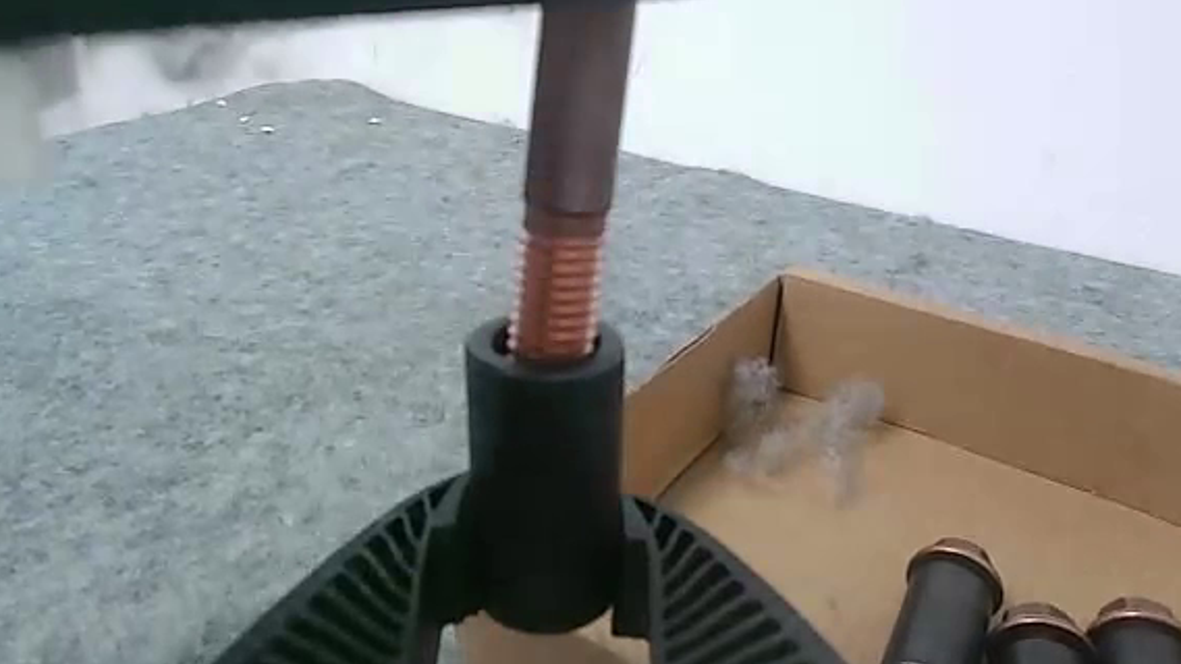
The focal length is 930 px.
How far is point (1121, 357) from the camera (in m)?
0.261
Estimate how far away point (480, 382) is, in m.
0.106
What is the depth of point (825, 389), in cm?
30.5
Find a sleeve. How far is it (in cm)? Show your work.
Location: (544, 476)
Endpoints: (468, 474), (619, 481)
Apparent span = √((619 - 468)² + (481 - 474)²) = 151 px
Real span ≈ 1.8 cm
Depth = focal length × real span / apparent span = 930 × 1.8 / 151 = 11.1 cm
